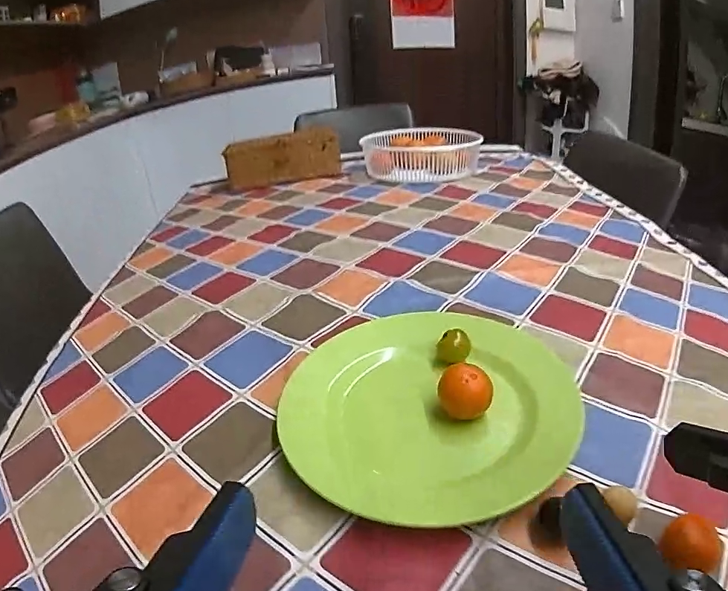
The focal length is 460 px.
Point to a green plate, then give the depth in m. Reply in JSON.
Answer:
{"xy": [361, 449], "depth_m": 0.298}

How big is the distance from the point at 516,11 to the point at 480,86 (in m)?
0.50

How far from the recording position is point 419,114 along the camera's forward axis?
93.28 inches

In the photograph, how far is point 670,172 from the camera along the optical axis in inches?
24.86

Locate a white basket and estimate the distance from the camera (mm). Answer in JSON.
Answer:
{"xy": [421, 153], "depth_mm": 841}

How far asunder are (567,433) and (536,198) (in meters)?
0.59

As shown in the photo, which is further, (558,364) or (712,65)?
(712,65)

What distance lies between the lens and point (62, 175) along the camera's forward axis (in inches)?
47.14

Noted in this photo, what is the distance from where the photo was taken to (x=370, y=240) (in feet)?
2.09

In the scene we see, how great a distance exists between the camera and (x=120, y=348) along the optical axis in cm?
46.5

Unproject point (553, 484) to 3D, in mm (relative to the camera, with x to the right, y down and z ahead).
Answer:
(121, 119, 256)

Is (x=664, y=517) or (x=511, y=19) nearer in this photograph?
(x=664, y=517)

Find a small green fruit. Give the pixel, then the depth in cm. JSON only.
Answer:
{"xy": [453, 345], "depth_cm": 36.2}

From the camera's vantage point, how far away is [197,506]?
272 mm

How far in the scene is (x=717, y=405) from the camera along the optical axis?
29.2 cm

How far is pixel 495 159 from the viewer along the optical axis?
1.05 meters

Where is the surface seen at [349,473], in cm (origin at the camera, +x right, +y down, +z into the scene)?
(-1.0, 11.1, 27.1)

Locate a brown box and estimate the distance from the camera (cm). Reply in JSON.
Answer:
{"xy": [281, 159], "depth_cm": 96.5}

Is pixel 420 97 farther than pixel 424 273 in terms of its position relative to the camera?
Yes

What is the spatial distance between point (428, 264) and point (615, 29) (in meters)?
1.93

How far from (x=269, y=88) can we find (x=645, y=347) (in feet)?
6.13
